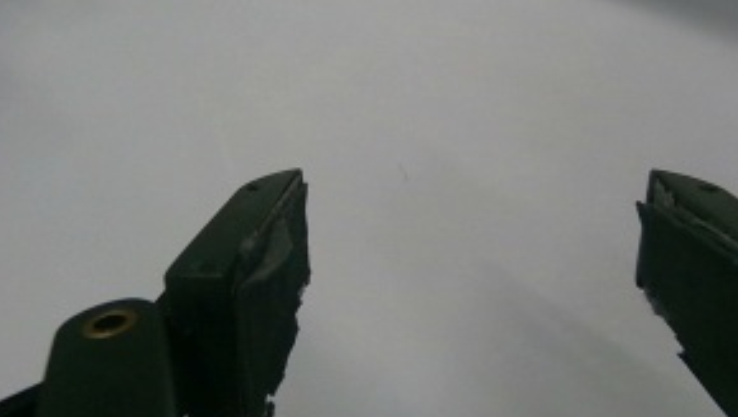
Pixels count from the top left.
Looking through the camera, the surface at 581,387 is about 14 centimeters away.
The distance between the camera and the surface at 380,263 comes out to 18 centimeters.
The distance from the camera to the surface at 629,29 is 18 centimeters.
